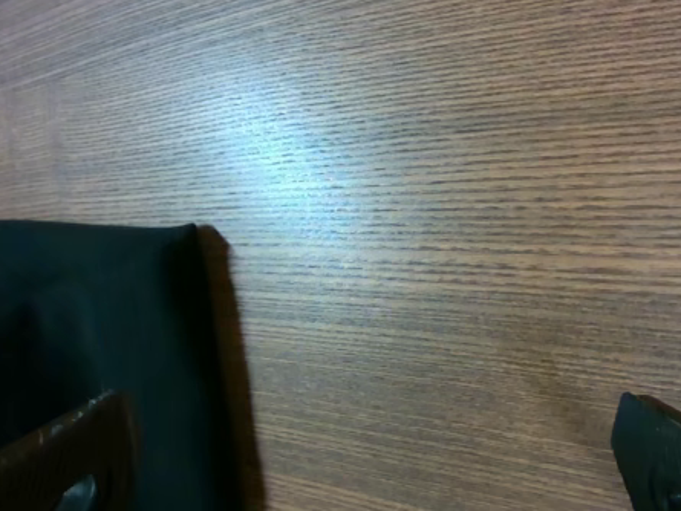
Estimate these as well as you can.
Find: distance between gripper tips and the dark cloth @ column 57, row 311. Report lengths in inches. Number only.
8.2
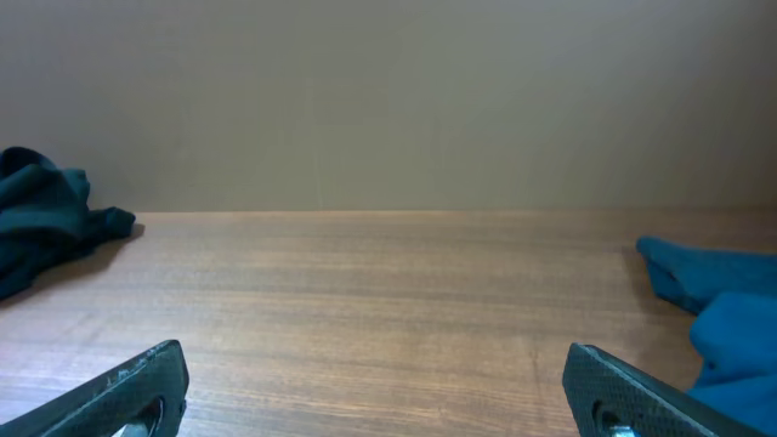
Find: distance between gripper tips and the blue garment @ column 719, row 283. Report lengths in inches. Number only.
14.8
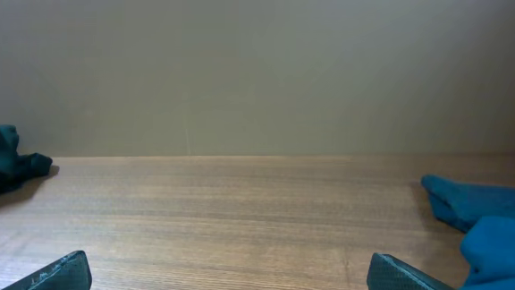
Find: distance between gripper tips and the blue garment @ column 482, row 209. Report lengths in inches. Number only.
14.7
